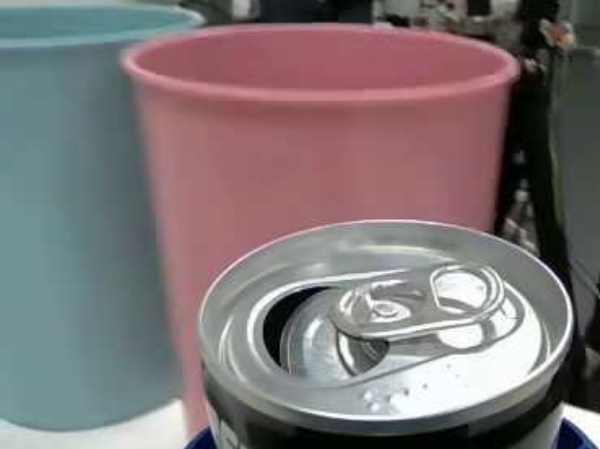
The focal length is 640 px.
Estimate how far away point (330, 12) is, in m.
0.577
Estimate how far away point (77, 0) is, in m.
1.621
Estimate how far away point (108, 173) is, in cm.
31.6
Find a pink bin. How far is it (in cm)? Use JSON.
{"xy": [231, 145], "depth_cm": 21.2}
